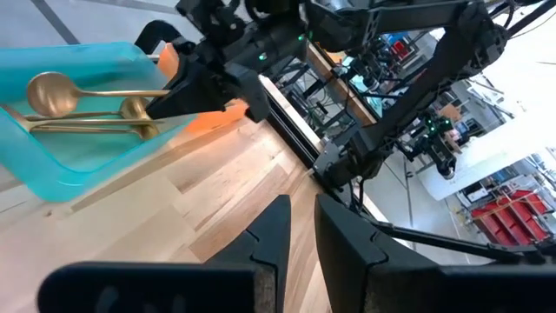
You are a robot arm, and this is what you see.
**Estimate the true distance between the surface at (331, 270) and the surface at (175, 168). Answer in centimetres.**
33.1

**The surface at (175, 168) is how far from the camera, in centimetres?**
37.5

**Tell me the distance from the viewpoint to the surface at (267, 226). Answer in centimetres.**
7.6

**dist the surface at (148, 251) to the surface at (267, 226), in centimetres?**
26.0

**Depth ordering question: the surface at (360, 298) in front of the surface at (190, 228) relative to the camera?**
Yes

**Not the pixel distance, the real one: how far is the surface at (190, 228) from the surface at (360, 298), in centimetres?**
30.6

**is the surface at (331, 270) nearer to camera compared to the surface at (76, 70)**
Yes

